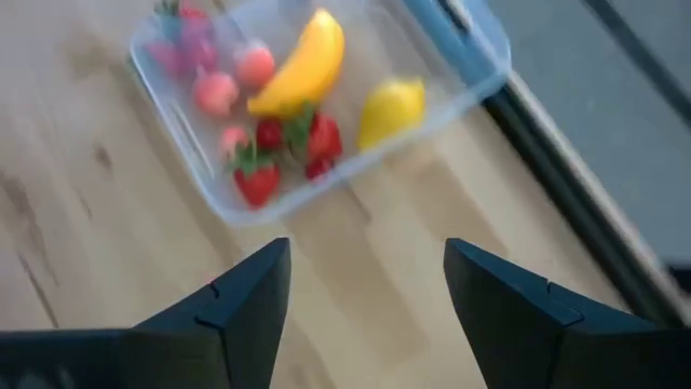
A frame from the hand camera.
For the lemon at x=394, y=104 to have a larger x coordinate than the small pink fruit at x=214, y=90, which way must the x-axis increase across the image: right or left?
right
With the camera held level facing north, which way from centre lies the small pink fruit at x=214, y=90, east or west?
west
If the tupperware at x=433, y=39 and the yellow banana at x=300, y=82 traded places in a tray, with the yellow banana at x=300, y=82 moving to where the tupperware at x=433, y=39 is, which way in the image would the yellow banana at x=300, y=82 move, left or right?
right
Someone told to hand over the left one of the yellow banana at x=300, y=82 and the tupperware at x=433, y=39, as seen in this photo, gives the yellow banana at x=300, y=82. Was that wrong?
no
